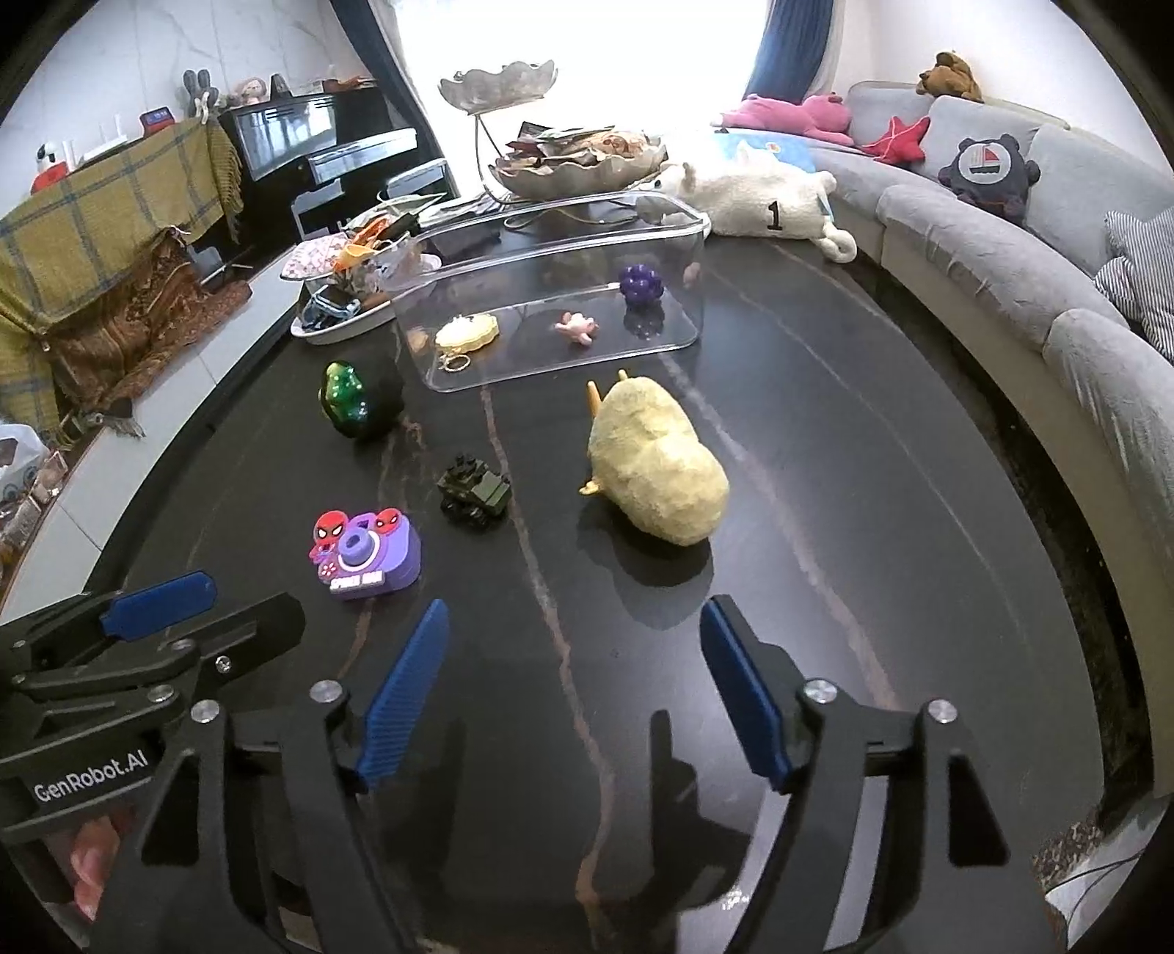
**Sorting detections by x ascending, would the purple toy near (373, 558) come before or after an object sitting exactly at the image centre?**
Before.

**Counting pixel columns from the left edge, does the purple toy come after the middle column?**
No.

